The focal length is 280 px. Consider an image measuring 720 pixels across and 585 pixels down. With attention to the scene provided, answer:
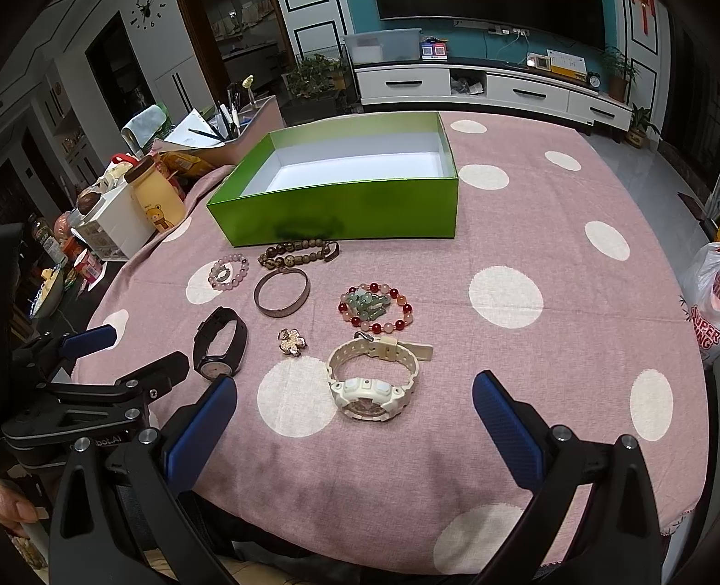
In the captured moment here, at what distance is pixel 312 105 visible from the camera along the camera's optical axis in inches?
60.36

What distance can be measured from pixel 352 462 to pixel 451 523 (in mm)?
86

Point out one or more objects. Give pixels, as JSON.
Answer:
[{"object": "cream watch", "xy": [372, 379]}]

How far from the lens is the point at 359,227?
292 millimetres

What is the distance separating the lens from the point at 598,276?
0.222 metres

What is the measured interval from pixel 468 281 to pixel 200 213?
0.441 m

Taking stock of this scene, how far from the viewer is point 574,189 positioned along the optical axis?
1.015ft

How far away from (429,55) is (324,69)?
0.727 metres

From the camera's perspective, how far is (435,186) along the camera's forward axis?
0.237 metres

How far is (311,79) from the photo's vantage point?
1.569 meters

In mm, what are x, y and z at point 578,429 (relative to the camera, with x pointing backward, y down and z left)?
(-150, 106, -169)

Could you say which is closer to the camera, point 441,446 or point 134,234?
point 441,446

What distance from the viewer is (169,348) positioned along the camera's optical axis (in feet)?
0.867

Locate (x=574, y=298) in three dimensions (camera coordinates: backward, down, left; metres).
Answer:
(-0.216, 0.005, -0.208)

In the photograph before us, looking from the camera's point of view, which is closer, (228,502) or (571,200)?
(228,502)

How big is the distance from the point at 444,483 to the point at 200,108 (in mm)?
3176

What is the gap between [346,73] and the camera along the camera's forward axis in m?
1.567

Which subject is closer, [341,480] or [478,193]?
[341,480]
